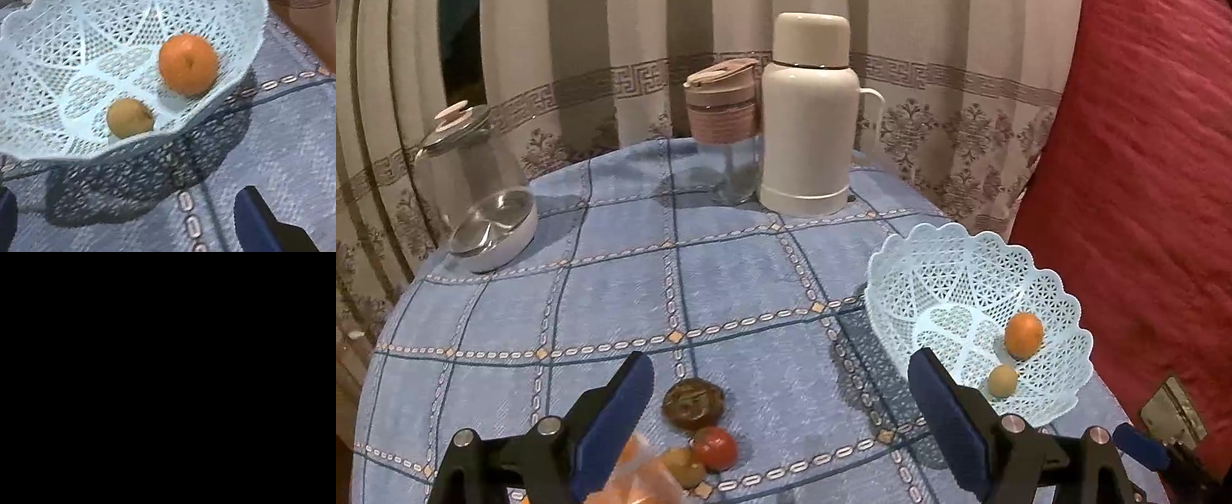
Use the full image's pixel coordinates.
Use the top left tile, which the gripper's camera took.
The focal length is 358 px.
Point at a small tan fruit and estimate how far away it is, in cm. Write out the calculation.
Location: (130, 118)
Edges: (107, 122), (151, 111)
Apparent size = √((151 - 107)² + (122 - 111)²) = 45 px
True size ≈ 2.8 cm
Depth = focal length · true size / apparent size = 358 · 2.8 / 45 = 22.3 cm
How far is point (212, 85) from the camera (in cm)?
23.3
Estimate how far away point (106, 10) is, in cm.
31.9
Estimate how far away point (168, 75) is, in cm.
23.5
